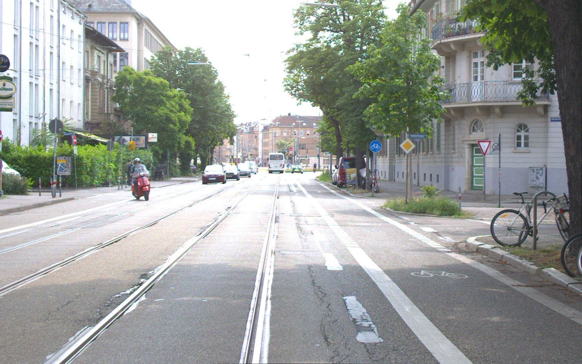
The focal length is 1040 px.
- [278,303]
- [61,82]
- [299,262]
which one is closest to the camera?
[278,303]

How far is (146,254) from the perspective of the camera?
17.1 m

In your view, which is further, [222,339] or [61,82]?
[61,82]

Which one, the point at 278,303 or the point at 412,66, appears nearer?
the point at 278,303

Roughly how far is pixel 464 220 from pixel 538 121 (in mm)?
22208

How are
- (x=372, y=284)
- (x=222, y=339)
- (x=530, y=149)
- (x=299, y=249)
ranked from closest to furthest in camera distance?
1. (x=222, y=339)
2. (x=372, y=284)
3. (x=299, y=249)
4. (x=530, y=149)

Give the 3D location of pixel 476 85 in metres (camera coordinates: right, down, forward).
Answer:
(9.41, -4.64, 52.27)

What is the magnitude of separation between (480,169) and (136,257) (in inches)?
1489

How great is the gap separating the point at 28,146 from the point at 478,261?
47.4 meters

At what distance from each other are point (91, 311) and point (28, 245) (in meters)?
8.44

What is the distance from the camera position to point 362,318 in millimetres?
10365

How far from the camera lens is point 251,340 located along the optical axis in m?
8.92

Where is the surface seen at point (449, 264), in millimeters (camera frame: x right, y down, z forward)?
(2528, 1350, 16335)

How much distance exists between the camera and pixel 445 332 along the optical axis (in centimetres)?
952

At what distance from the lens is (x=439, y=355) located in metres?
8.30

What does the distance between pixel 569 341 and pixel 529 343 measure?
0.46 metres

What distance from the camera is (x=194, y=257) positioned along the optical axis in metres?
16.7

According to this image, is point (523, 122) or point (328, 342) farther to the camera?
point (523, 122)

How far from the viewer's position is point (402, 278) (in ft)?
46.4

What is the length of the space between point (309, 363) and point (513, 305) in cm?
442

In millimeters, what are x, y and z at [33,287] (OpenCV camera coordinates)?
(-3113, 1312, 12635)

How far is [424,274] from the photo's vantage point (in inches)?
576

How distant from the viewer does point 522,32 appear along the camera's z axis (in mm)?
19787
